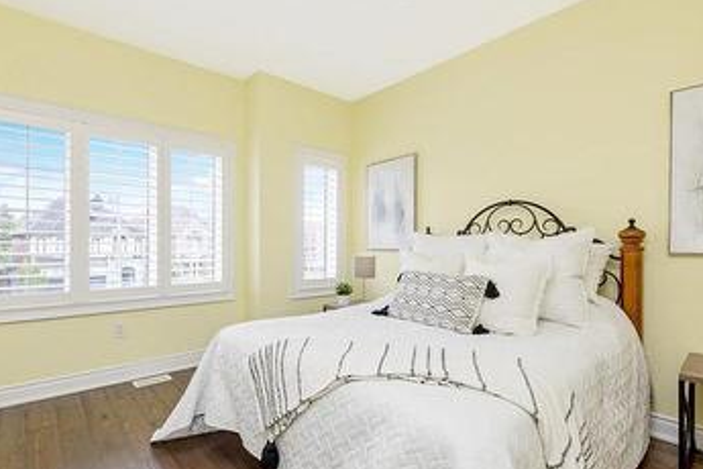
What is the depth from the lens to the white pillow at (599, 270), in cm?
218.4
